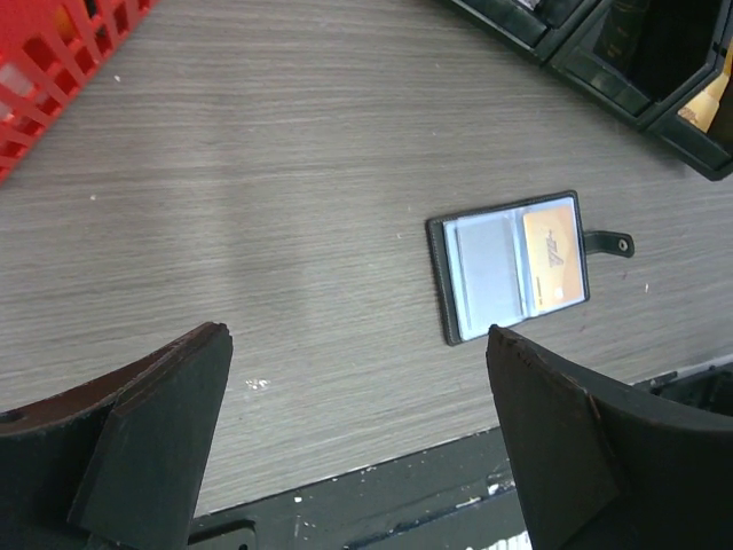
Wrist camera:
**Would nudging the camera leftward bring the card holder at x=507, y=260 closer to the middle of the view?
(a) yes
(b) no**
b

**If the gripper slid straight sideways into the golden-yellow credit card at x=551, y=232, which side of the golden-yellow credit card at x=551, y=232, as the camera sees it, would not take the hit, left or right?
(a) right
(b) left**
a

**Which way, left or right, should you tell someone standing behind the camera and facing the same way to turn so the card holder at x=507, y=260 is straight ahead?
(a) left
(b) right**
b

